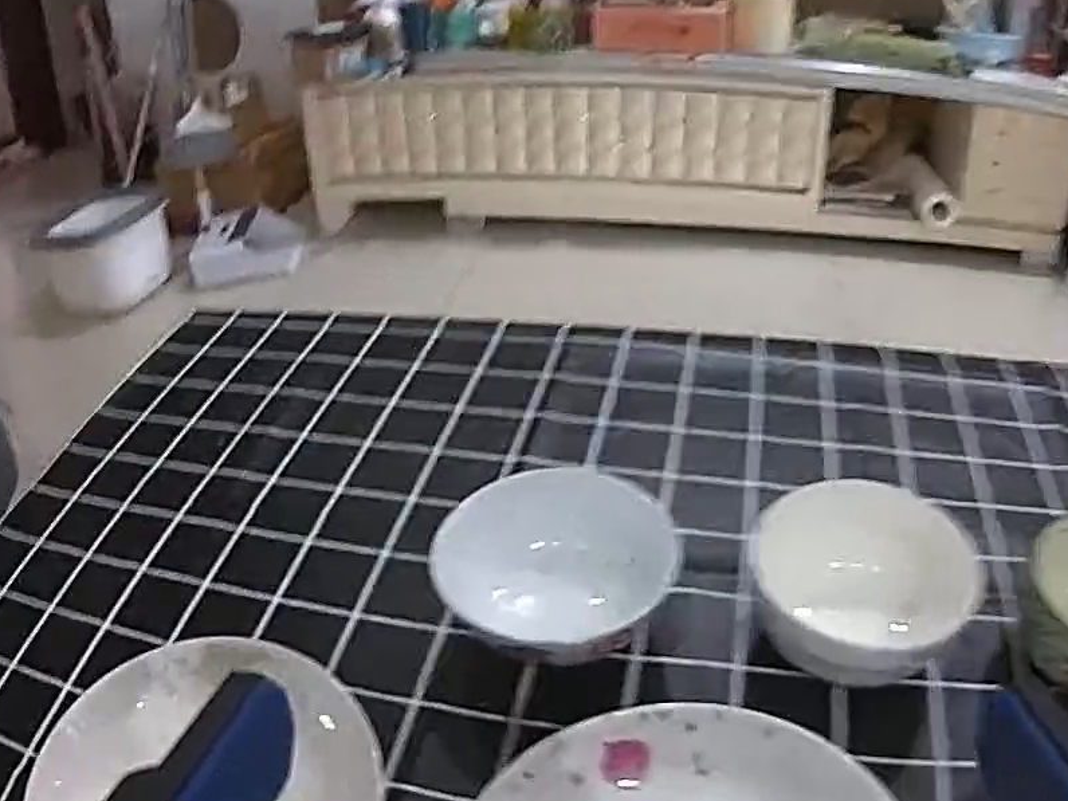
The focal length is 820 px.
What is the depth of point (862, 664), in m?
0.34
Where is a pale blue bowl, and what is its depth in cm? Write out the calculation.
Pixel: (557, 560)
Opposite edges: (481, 490), (633, 628)
Apparent size = √((633 - 481)² + (628 - 490)²) = 205 px
Actual size ≈ 10.2 cm
Depth = focal length × actual size / apparent size = 820 × 10.2 / 205 = 40.8 cm
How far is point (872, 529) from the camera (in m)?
0.41
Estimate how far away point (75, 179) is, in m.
2.35
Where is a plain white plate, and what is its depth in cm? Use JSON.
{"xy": [121, 741], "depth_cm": 31.5}
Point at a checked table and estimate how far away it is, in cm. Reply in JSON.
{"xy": [362, 446], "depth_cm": 51.7}
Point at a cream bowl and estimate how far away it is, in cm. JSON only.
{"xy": [866, 573], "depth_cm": 40.9}
